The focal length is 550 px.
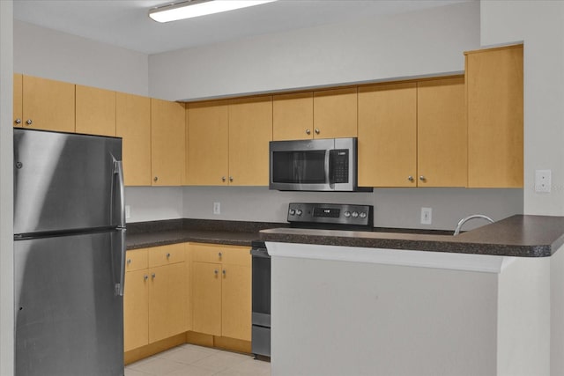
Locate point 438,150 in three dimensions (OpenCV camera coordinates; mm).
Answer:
(1022, -248, 3570)

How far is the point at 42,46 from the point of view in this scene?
3885mm

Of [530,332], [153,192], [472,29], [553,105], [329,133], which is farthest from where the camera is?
[153,192]

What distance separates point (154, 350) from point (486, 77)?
2995 millimetres

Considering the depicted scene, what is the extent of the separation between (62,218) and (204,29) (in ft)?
5.70

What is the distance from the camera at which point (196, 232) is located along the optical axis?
15.4 ft

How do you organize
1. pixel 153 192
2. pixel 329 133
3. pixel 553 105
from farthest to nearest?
pixel 153 192 > pixel 329 133 > pixel 553 105

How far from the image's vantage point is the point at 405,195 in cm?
399

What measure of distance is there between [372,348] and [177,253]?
9.10 feet

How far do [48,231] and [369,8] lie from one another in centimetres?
235

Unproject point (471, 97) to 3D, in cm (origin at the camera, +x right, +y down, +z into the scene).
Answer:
(104, -50, 299)

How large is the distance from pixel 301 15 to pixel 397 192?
4.71ft

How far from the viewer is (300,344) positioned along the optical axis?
1797 millimetres

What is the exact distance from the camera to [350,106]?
12.8 feet

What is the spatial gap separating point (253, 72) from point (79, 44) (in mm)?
1334

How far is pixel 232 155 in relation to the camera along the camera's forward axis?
14.6 feet

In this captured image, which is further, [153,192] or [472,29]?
[153,192]

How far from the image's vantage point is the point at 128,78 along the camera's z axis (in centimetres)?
457

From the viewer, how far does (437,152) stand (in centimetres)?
357

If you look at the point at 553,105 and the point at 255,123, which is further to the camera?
the point at 255,123

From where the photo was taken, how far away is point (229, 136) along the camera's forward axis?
446 cm

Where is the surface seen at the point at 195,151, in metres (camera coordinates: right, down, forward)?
(-0.74, -0.31, 4.65)

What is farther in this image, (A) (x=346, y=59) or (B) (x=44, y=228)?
(A) (x=346, y=59)
